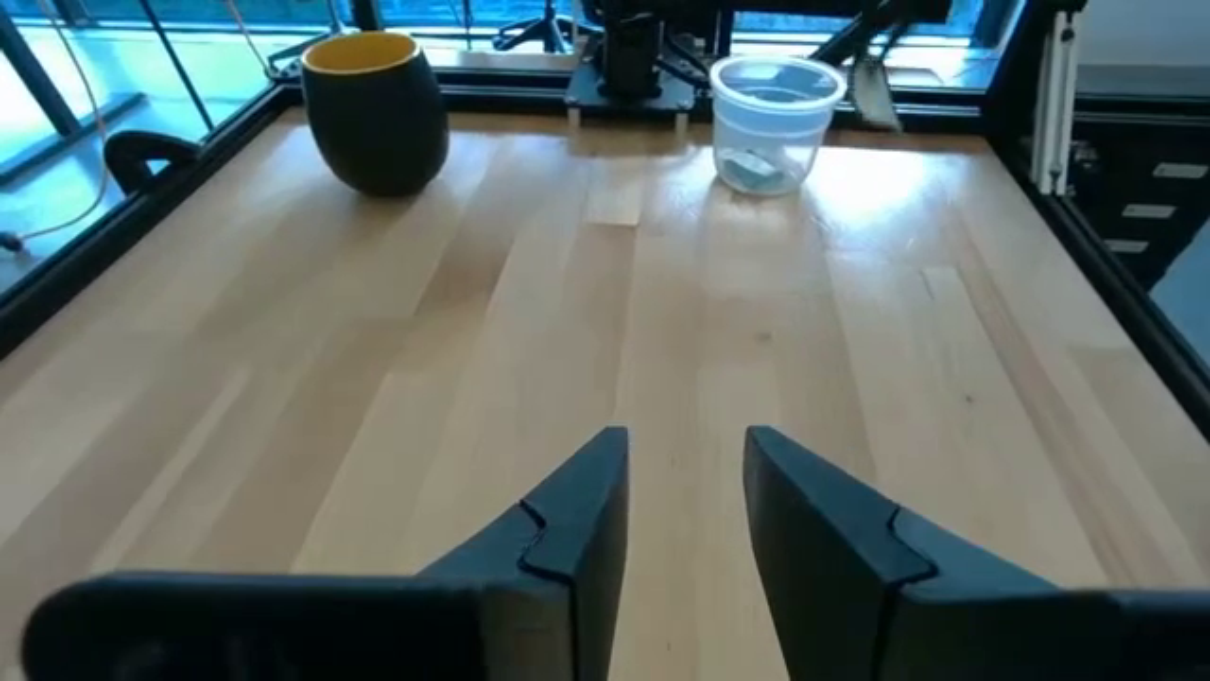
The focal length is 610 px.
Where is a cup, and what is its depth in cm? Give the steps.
Position in the image: (371, 93)
Endpoints: (312, 133), (439, 96)
Size in pixels = √((439 − 312)² + (133 − 96)²) = 132 px
Physical size ≈ 10.1 cm
Depth = focal length × physical size / size in pixels = 610 × 10.1 / 132 = 46.7 cm
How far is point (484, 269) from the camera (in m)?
0.443
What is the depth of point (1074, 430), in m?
0.340
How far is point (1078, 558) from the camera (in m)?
0.286
